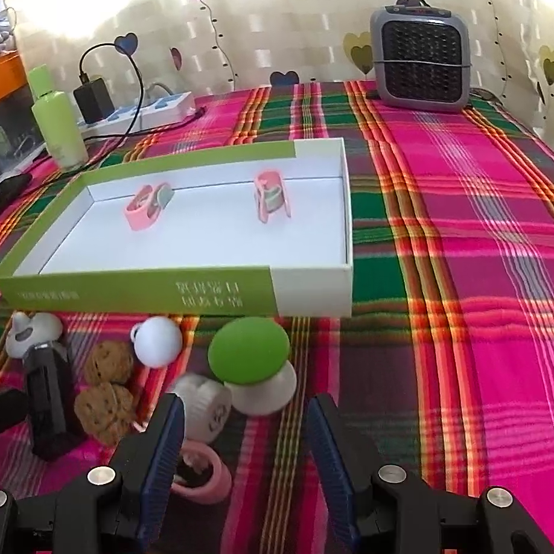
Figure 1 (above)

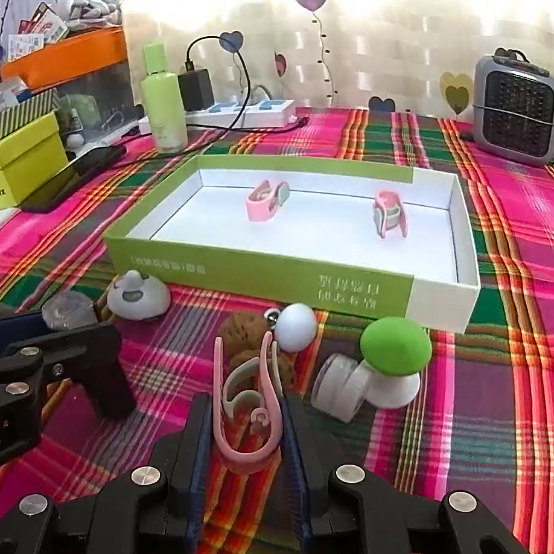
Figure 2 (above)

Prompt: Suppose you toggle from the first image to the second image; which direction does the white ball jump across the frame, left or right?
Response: right

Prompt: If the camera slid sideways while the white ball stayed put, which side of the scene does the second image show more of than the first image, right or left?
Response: left

